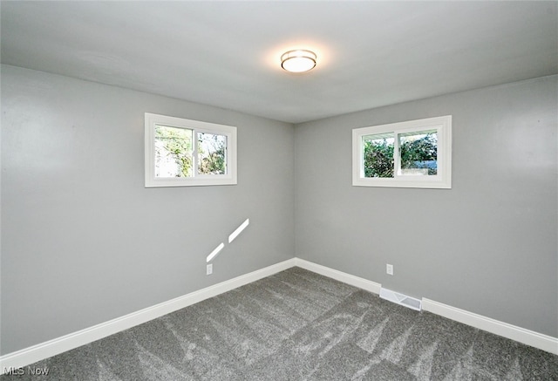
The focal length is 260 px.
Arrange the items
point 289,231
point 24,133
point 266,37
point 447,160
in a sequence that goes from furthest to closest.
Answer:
point 289,231
point 447,160
point 24,133
point 266,37

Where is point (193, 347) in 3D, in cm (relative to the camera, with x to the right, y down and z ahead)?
(-76, 140, 234)

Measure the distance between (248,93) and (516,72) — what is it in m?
2.40

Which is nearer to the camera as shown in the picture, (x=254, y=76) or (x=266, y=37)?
(x=266, y=37)

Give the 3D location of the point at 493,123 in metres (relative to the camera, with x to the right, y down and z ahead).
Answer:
(2.06, -0.65, 2.54)

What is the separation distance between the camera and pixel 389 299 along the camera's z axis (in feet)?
10.5

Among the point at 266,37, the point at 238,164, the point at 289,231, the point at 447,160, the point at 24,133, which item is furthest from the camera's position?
the point at 289,231

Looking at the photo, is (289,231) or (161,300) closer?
(161,300)

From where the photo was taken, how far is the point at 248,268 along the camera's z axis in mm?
3805

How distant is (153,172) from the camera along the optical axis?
283cm

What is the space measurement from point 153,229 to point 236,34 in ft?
7.06

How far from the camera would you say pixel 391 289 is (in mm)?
3309

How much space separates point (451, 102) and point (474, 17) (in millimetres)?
1502

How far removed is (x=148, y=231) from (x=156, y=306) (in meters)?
0.83

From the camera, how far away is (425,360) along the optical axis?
2.17 metres

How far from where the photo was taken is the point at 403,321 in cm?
275

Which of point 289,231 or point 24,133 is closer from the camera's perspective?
point 24,133

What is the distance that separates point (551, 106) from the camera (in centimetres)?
227

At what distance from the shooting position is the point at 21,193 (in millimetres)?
2113

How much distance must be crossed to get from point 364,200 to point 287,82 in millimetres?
1916

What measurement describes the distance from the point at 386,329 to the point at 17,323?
3213mm

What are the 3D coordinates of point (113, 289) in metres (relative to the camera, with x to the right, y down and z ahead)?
(-1.63, 0.97, 2.60)

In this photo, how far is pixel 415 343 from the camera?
2.39 meters
